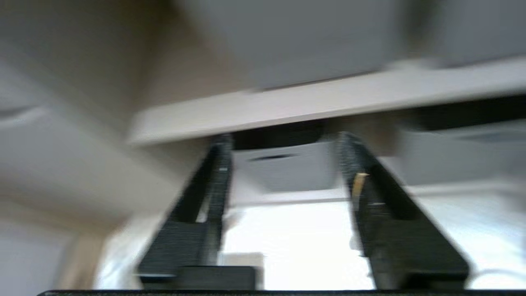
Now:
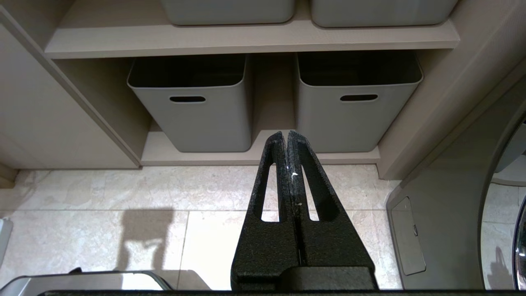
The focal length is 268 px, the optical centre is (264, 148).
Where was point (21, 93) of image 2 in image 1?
[115, 177]
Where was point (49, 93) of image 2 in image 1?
[137, 174]
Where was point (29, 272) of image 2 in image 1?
out of view
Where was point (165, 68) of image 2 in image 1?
hidden
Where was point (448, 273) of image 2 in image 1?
out of view
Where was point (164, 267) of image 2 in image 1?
out of view
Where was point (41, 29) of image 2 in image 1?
[123, 123]
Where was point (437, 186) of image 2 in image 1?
out of view
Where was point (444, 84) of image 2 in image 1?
out of view
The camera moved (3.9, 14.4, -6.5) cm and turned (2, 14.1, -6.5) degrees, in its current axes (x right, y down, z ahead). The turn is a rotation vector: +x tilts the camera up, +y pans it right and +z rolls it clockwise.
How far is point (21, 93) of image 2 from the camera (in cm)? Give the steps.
In image 1: (115, 177)
Lens distortion: small
Corrected for the turn = (115, 177) rotated by (-2, -14.1, 6.5) degrees = (8, 168)
Disparity in y = 168 − 93 = 75 px
Pixels from centre = 168 − 148 = 20 px
Depth = (focal length × move down − pixels from centre × move ahead) / disparity = (268 × 14.4 − 20 × (-6.5)) / 75 = (3859.2 − (-130)) / 75 = 3989.2 / 75 = 53.2 cm
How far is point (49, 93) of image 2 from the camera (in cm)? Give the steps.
In image 1: (137, 174)
Lens distortion: small
Corrected for the turn = (137, 174) rotated by (-2, -14.1, 6.5) degrees = (40, 167)
Disparity in y = 167 − 93 = 74 px
Pixels from centre = 167 − 148 = 19 px
Depth = (focal length × move down − pixels from centre × move ahead) / disparity = (268 × 14.4 − 19 × (-6.5)) / 74 = (3859.2 − (-123.5)) / 74 = 3982.7 / 74 = 53.8 cm
